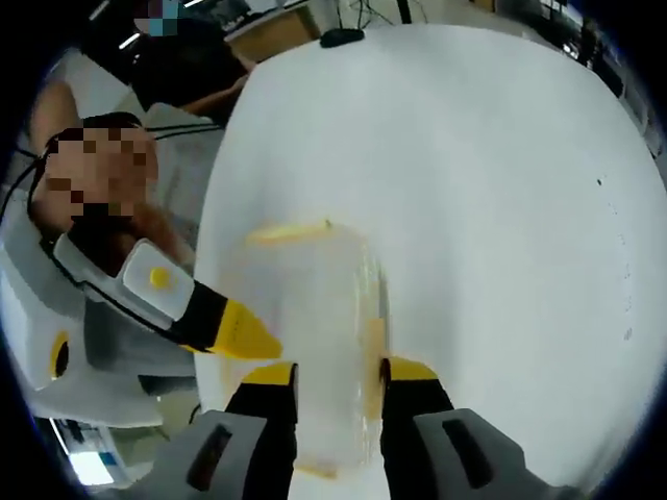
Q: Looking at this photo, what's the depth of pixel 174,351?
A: Approximately 228 millimeters
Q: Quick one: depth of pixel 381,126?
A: Approximately 223 millimeters
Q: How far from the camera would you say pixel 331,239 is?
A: Approximately 212 millimeters
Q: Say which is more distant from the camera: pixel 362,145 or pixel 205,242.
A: Pixel 205,242
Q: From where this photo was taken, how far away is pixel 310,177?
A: Approximately 235 millimeters
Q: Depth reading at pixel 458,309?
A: Approximately 163 millimeters
